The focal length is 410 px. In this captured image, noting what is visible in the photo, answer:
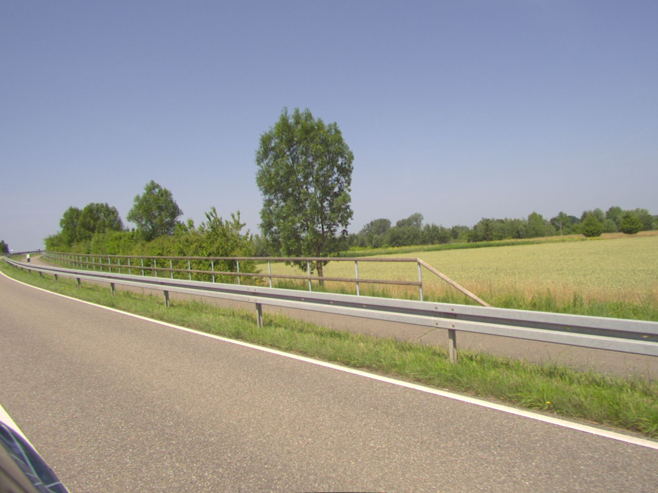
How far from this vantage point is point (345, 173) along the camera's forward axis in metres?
15.3

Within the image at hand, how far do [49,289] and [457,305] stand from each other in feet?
51.2

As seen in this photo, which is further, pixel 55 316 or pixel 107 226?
pixel 107 226

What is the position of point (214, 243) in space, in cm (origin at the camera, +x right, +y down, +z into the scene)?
(-546, -13, 1990)

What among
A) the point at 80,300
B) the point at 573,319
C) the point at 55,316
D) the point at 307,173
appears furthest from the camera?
the point at 307,173

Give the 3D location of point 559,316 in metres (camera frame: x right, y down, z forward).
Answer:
(4.32, 1.29, 7.53)

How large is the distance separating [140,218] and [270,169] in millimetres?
14367

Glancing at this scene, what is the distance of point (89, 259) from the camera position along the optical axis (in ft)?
110

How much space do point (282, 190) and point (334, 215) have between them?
236 centimetres

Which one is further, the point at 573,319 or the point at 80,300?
the point at 80,300

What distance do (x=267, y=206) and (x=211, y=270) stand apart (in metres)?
3.83

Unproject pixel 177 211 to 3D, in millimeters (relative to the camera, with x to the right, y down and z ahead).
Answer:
(-9607, -2174, 26378)

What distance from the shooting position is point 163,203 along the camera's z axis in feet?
83.2

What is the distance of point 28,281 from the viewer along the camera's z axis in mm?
20197

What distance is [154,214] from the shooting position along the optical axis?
25.5 meters

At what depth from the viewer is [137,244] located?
28693mm

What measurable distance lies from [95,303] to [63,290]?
483 cm

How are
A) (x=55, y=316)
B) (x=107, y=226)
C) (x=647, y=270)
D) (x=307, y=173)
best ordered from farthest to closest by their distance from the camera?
(x=107, y=226)
(x=647, y=270)
(x=307, y=173)
(x=55, y=316)

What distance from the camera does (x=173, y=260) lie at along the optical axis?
2304cm

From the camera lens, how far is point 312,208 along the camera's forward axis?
13.7 meters

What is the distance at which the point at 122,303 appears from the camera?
35.5ft

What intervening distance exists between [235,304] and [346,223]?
17.4 ft
